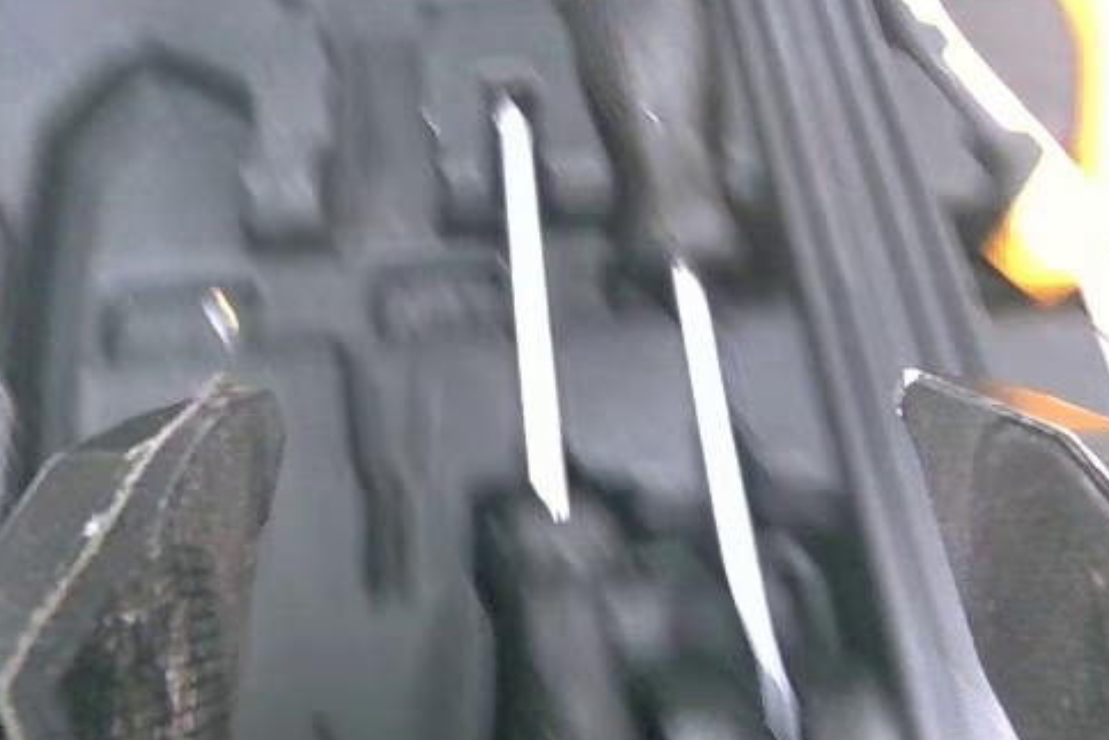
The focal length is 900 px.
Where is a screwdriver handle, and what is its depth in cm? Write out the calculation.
Position in the image: (641, 31)
Edge pixels: (592, 96), (712, 72)
Size in pixels = sqrt((712 - 592)^2 + (96 - 72)^2) = 122 px
True size ≈ 2.2 cm
Depth = focal length * true size / size in pixels = 900 * 2.2 / 122 = 16.2 cm
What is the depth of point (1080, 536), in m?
0.068
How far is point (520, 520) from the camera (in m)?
0.136
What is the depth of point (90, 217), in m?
0.165
